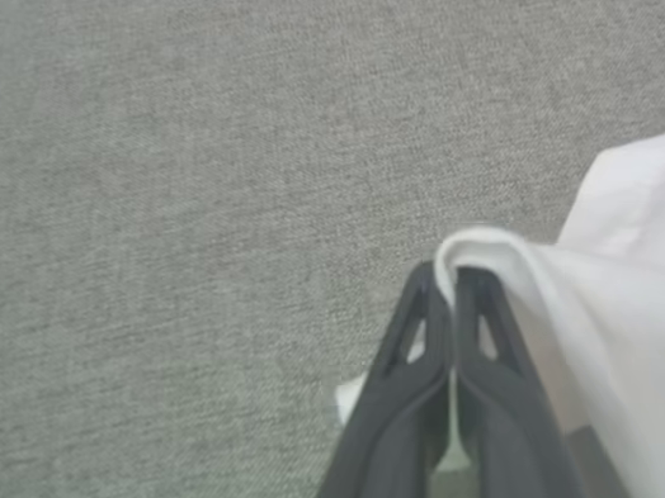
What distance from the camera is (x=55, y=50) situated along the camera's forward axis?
0.220 meters

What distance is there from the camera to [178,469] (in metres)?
0.137

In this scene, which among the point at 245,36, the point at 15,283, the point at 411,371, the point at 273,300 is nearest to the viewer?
the point at 411,371

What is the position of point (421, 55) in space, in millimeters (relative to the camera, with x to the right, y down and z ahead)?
(26, -56, 177)

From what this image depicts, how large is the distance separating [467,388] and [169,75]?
0.506ft

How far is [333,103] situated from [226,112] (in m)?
0.030

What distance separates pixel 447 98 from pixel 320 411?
3.47 inches

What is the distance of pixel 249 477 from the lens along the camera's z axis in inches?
5.21

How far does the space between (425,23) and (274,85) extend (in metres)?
0.048

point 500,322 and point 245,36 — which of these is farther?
point 245,36

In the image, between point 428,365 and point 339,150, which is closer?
point 428,365

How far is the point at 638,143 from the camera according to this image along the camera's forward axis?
0.447 feet

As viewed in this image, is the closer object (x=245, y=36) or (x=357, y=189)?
(x=357, y=189)

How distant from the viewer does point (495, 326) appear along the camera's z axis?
0.287ft

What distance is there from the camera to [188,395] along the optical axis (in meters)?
0.144

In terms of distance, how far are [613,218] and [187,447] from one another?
0.103 m

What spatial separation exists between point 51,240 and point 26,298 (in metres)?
0.016

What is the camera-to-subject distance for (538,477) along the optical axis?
0.062m

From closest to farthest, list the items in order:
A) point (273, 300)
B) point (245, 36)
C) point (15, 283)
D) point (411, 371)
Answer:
point (411, 371) < point (273, 300) < point (15, 283) < point (245, 36)

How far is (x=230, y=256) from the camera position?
6.25 inches

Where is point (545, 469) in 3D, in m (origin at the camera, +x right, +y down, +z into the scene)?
(0.022, 0.023, 0.062)

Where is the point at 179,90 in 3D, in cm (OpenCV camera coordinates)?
(-4.3, -4.6, 19.3)

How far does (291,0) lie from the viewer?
20.5 centimetres
